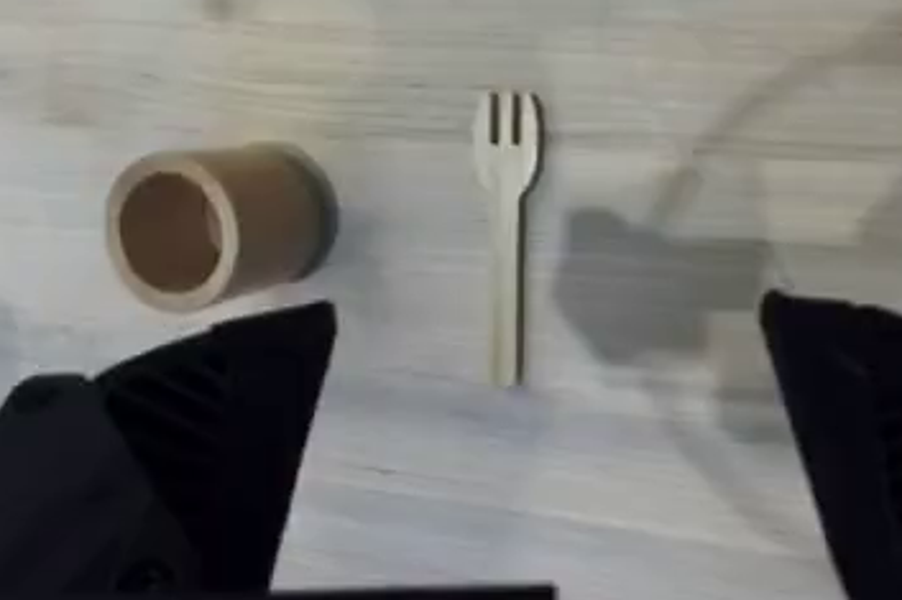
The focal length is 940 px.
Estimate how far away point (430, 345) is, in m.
0.375
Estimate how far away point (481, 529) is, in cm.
38.0
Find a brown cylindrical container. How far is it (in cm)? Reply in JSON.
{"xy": [218, 192], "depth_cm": 33.4}
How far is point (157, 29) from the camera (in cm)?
39.3
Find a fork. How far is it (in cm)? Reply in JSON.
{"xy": [509, 111], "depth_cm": 35.0}
